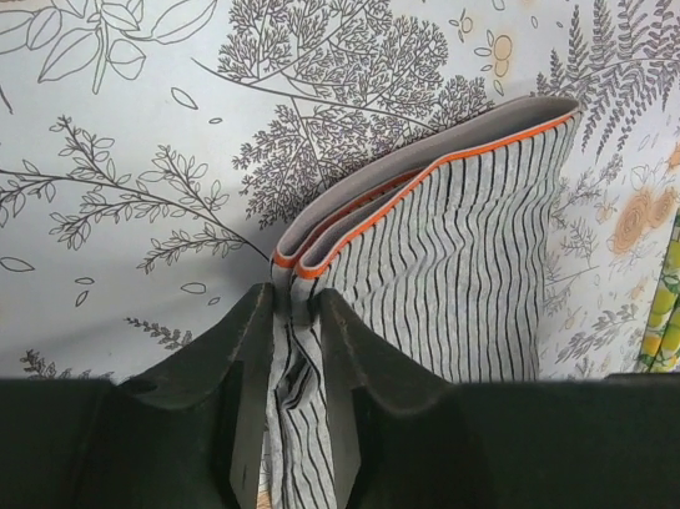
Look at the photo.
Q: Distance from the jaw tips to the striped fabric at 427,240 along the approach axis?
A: 1.8 in
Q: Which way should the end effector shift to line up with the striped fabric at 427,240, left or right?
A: right
